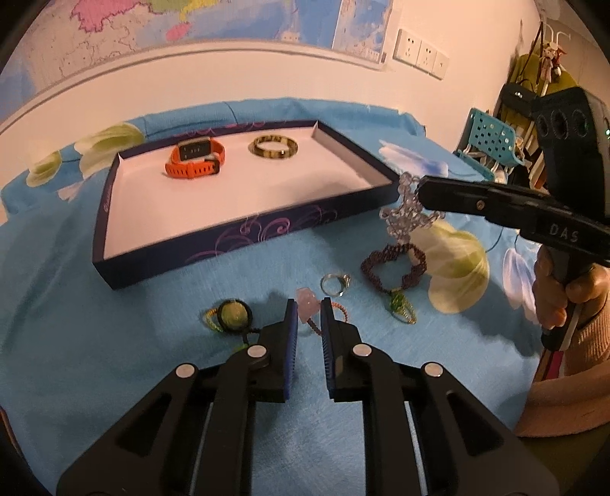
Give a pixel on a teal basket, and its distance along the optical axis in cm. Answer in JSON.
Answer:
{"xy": [492, 143], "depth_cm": 66.6}

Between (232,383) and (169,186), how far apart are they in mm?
219

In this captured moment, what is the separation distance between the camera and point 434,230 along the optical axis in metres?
0.23

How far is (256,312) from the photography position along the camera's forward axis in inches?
5.62

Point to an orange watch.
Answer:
[195,160]

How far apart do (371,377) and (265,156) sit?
268 mm

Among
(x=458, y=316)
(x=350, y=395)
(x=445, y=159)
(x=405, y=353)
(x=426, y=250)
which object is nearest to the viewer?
(x=350, y=395)

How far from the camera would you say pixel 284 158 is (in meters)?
0.28

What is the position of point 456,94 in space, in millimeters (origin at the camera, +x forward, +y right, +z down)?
(572, 529, -536)

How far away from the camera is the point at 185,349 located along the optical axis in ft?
0.38

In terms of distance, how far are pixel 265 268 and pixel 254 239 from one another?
0.03 m

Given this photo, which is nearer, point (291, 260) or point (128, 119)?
point (291, 260)

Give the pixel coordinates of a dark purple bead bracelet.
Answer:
[393, 263]

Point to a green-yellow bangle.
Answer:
[273,147]

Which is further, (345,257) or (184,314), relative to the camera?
(345,257)

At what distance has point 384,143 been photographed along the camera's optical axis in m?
0.40

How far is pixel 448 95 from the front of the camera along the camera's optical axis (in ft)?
1.84

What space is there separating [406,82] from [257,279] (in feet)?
2.01

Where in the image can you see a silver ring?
(334, 284)

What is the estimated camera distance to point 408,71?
1.426 ft

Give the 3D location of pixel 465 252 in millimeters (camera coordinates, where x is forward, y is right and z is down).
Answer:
(217, 175, 8)

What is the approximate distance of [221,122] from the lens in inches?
12.46

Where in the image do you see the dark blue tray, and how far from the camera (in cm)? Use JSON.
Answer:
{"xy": [244, 239], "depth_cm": 16.9}
